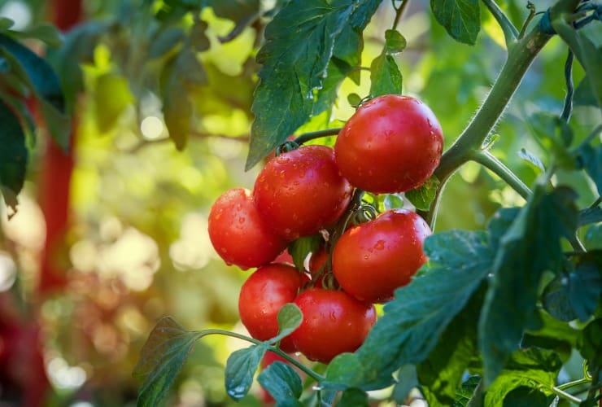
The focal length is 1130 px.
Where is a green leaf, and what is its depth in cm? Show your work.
Location: (523, 272)
Edges: (486, 382), (559, 187)
Size in pixels = sqrt((559 - 486)^2 + (382 - 187)^2) = 208 px
Actual size: about 10.2 cm
Distance = focal length * actual size / size in pixels = 1130 * 10.2 / 208 = 55.4 cm
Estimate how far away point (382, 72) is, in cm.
74.6
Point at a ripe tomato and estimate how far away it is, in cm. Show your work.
Location: (390, 145)
Edges: (338, 167), (438, 123)
Size in pixels = sqrt((438 - 338)^2 + (167 - 123)^2) = 109 px
Actual size: about 6.3 cm
Distance = focal length * actual size / size in pixels = 1130 * 6.3 / 109 = 65.3 cm
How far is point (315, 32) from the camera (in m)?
0.715
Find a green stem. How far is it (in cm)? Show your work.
Location: (270, 348)
Edges: (198, 330), (324, 378)
Size in pixels = sqrt((324 - 198)^2 + (378 - 330)^2) = 135 px
Actual size: about 7.8 cm
Distance = focal length * actual size / size in pixels = 1130 * 7.8 / 135 = 65.3 cm
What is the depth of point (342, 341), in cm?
69.0
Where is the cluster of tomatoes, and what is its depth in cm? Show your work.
Location: (328, 215)
Edges: (257, 337), (418, 100)
Size in pixels = sqrt((418 - 257)^2 + (337 - 100)^2) = 287 px
Actual size: about 17.4 cm
Distance = focal length * actual size / size in pixels = 1130 * 17.4 / 287 = 68.5 cm
